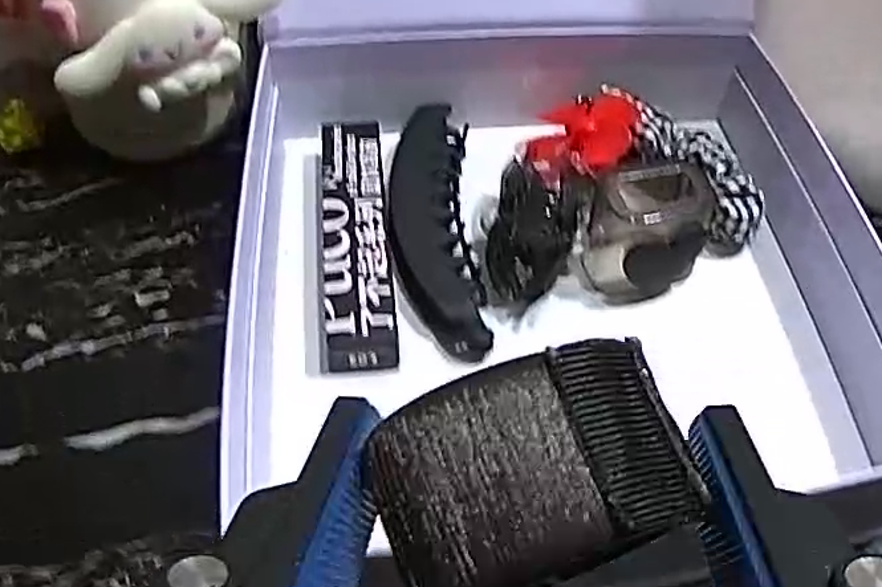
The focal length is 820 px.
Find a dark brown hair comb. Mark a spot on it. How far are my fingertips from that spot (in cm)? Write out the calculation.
Where the fingertips would meet: at (525, 422), depth ≈ 13.1 cm
Dark brown hair comb: at (519, 481), depth ≈ 8.8 cm
Ahead = object depth - fingertip depth = 8.8 - 13.1 = -4.3 cm
Right of the fingertips ≈ -0.1 cm
Down from the fingertips ≈ -0.4 cm
Total distance = sqrt(ahead^2 + right^2 + down^2) = sqrt((-4.3)^2 + (-0.1)^2 + (-0.4)^2) = 4.3 cm
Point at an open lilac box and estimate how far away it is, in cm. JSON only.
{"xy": [850, 269], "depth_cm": 29.3}
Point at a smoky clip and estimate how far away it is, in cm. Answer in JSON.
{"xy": [638, 229], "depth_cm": 29.3}
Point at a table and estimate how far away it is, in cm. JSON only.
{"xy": [1, 375], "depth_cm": 26.6}
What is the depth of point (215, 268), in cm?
31.6
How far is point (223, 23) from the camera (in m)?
0.303
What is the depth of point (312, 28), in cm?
32.9
